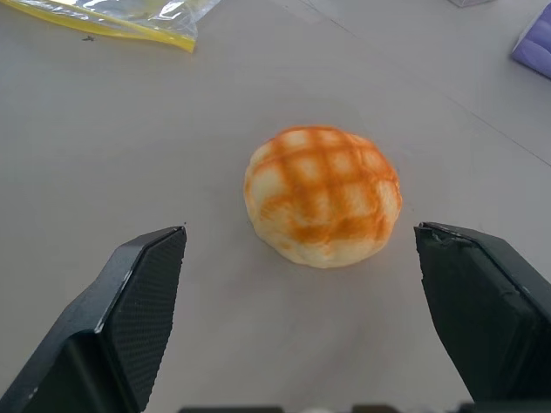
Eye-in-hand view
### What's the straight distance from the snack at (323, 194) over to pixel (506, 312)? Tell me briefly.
roughly 111 mm

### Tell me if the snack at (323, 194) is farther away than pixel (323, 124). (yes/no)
No.

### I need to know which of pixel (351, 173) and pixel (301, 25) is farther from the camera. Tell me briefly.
Pixel (301, 25), I'd say.

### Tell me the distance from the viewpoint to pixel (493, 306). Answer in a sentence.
I'd estimate 66 mm.

